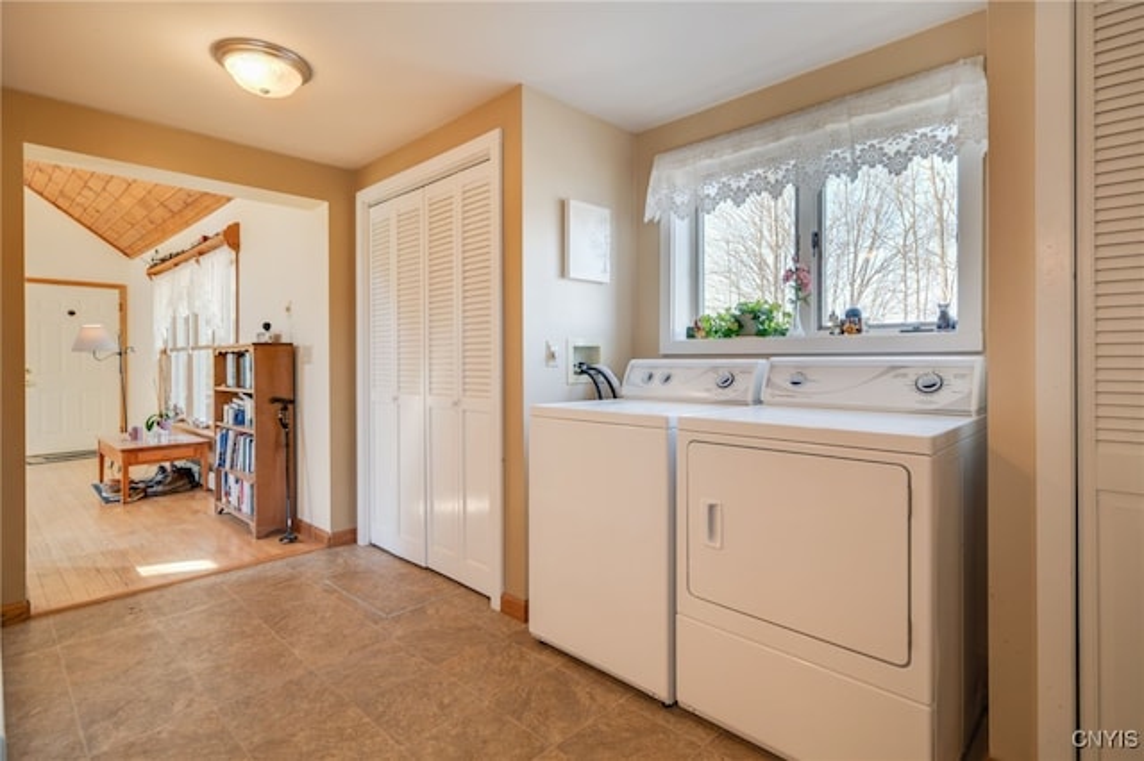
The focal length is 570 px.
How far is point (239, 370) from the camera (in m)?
4.096
